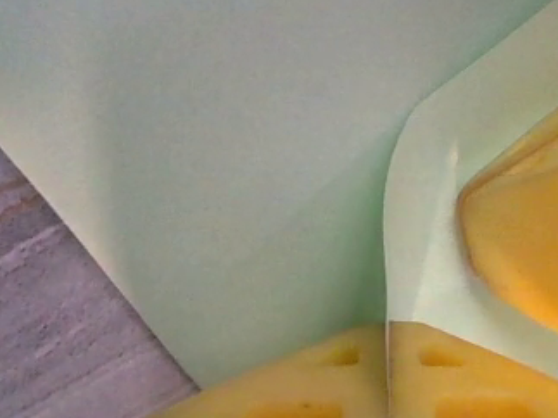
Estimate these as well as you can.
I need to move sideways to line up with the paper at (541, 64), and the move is 3 centimeters right.
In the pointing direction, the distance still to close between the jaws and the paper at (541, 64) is 4 centimeters.
